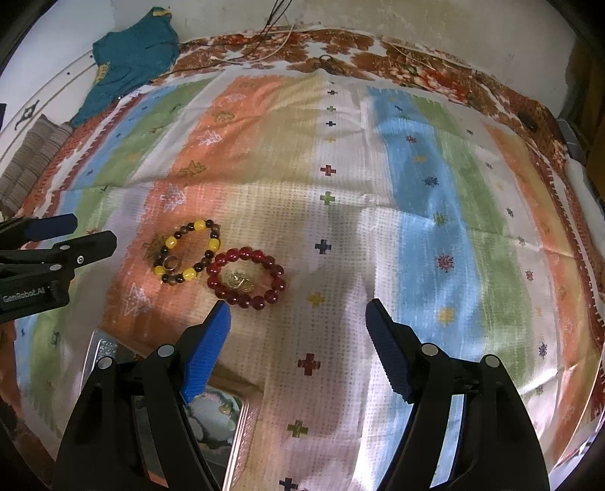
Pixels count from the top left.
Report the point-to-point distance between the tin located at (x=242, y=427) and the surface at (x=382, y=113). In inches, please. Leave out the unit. 18.8
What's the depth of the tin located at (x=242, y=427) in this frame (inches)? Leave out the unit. 4.1
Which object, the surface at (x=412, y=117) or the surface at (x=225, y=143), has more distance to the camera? surface at (x=412, y=117)
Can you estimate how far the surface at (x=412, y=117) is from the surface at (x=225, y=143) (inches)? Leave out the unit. 13.7
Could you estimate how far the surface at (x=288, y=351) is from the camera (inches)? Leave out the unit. 7.3
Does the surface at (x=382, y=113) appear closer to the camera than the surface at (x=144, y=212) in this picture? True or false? False.
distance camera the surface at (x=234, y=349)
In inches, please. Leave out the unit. 7.3
